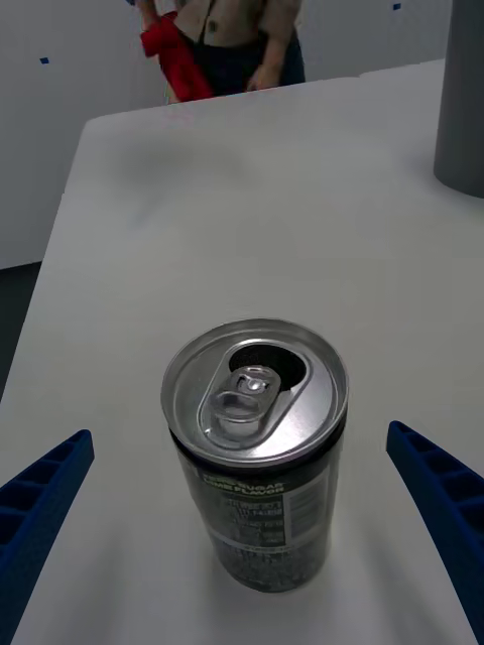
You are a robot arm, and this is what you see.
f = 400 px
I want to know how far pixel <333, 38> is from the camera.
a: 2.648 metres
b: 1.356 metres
b
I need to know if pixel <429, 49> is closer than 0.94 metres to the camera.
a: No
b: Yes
a
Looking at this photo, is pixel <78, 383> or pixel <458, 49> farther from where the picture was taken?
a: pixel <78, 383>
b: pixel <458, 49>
b
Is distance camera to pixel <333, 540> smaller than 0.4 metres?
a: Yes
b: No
a
